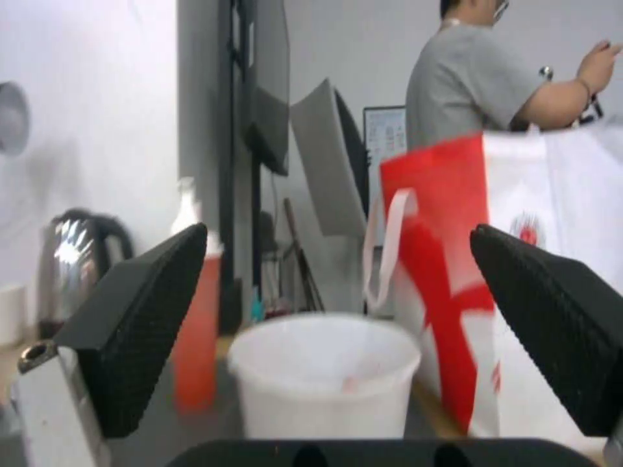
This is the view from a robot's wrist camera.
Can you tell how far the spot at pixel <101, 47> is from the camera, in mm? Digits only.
857

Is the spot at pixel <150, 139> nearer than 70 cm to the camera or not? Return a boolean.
false

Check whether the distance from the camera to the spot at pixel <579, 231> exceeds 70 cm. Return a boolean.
false

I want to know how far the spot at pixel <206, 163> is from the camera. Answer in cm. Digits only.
102.9

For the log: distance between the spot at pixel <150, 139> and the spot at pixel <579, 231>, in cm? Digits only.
92.6

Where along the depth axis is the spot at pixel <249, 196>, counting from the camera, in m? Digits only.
1.431

